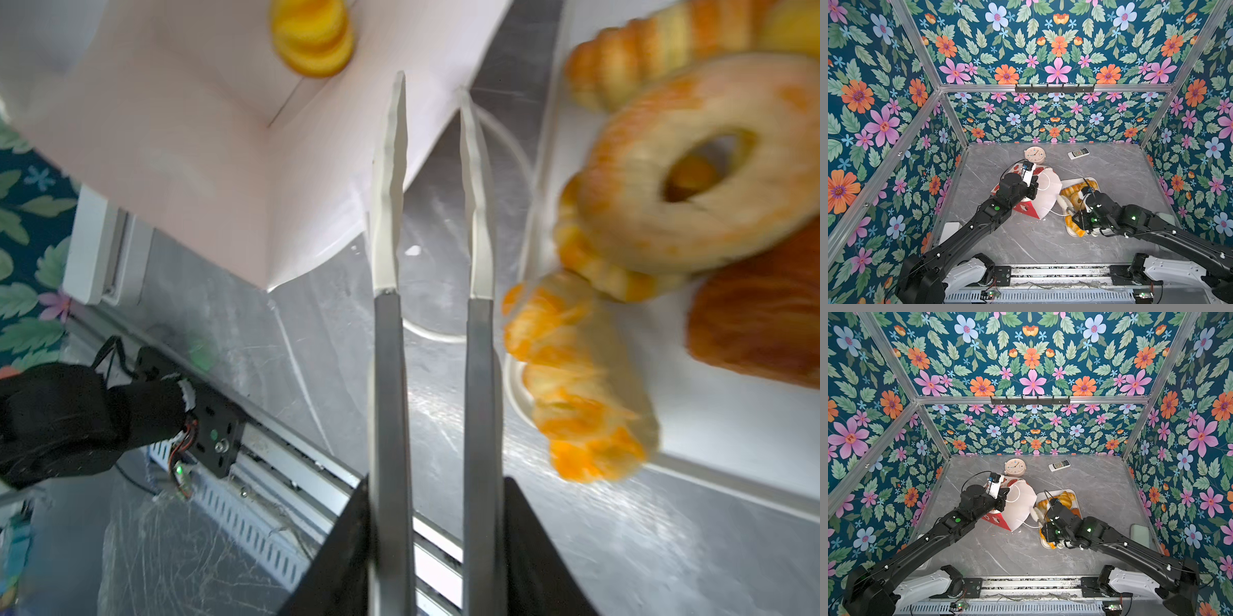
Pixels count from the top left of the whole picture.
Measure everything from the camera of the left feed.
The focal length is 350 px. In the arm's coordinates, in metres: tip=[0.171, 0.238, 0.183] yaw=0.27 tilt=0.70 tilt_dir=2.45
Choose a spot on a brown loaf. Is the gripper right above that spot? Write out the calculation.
Brown loaf: at (800, 319)
Where the gripper would land: (431, 495)
Gap right in the image ≈ 0.129 m
Gap up in the image ≈ 0.046 m
Image right, in the arm's axes = (cos(yaw), sin(yaw)) = (cos(0.27), sin(0.27)) = (0.964, 0.267)
Image up, in the arm's axes = (-sin(yaw), cos(yaw)) = (-0.267, 0.964)
Move = gap right × image right + gap up × image up = 0.129 × (0.964, 0.267) + 0.046 × (-0.267, 0.964) = (0.112, 0.079) m
Goal = tip + move = (0.171, 0.238) + (0.112, 0.079) = (0.283, 0.317) m
Length of the move = √(0.112² + 0.079²) = 0.137 m
Lined up (within 0.02 m)? 0.137 ≥ 0.02, so no
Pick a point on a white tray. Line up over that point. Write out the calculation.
White tray: at (773, 453)
Where the gripper would land: (431, 495)
Gap right in the image ≈ 0.129 m
Gap up in the image ≈ -0.022 m (measured in the arm's xy plane; from this camera angle, the point appears above the landing spot)
Image right, in the arm's axes = (cos(yaw), sin(yaw)) = (cos(0.27), sin(0.27)) = (0.964, 0.267)
Image up, in the arm's axes = (-sin(yaw), cos(yaw)) = (-0.267, 0.964)
Move = gap right × image right + gap up × image up = 0.129 × (0.964, 0.267) + (-0.022) × (-0.267, 0.964) = (0.130, 0.013) m
Goal = tip + move = (0.171, 0.238) + (0.130, 0.013) = (0.301, 0.251) m
Length of the move = √(0.130² + 0.013²) = 0.131 m
Lined up before the move (within 0.02 m)? 0.131 ≥ 0.02, so no
